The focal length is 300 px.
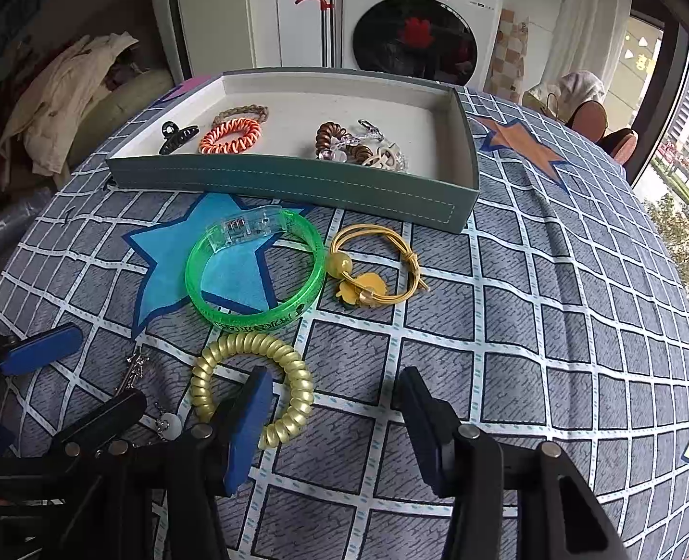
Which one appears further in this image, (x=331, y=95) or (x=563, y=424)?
(x=331, y=95)

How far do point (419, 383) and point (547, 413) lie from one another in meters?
0.082

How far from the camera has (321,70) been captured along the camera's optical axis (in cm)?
28.2

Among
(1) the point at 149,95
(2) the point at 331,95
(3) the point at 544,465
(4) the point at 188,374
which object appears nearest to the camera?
(3) the point at 544,465

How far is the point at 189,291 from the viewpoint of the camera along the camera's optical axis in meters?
0.137

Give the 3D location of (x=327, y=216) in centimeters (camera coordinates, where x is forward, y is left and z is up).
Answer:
(18.0, 1.1, 3.9)

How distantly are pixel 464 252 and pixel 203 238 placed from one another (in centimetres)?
15.1

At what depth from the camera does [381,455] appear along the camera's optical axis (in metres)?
0.106

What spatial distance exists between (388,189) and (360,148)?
58 millimetres

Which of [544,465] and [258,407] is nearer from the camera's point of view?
[544,465]

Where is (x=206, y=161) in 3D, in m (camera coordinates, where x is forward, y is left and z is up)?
(0.168, 0.089, 0.079)

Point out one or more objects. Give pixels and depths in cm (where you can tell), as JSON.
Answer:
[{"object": "green bangle", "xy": [245, 320]}, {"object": "yellow cord tie", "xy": [375, 289]}, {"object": "gold coil hair tie", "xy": [300, 385]}, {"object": "grey tray", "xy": [293, 184], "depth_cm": 17.3}]

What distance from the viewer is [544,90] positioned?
631 millimetres

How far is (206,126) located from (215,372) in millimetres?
258

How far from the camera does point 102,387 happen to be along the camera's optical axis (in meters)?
0.110

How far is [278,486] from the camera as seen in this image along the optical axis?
96 millimetres

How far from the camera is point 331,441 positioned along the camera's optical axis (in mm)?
108

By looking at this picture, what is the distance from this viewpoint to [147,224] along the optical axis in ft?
0.579
